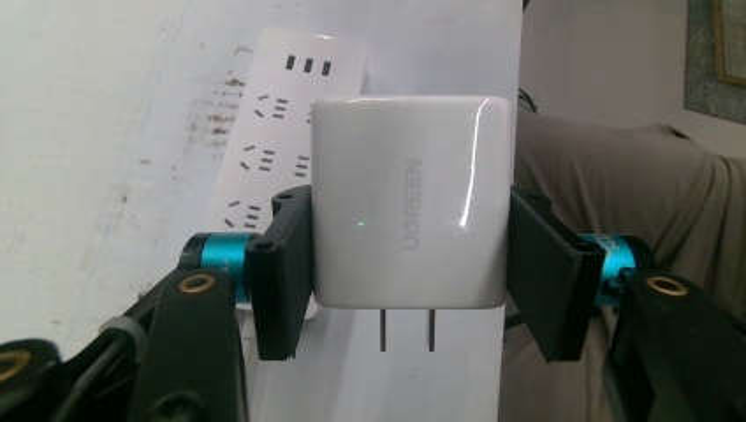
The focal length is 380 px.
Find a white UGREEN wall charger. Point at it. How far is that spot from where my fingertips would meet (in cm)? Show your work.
Where the fingertips would meet: pixel (405, 236), depth ≈ 11.4 cm
White UGREEN wall charger: pixel (412, 153), depth ≈ 9.2 cm
Ahead = object depth - fingertip depth = 9.2 - 11.4 = -2.2 cm
Right of the fingertips ≈ 0.0 cm
Down from the fingertips ≈ -2.1 cm
Distance = √(ahead² + right² + down²) = √((-2.2)² + 0.0² + (-2.1)²) = 3.0 cm
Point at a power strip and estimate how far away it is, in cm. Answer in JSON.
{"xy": [307, 65], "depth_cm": 29.2}
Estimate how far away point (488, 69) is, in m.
0.334
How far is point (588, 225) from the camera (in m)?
0.452
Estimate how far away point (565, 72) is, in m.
1.095
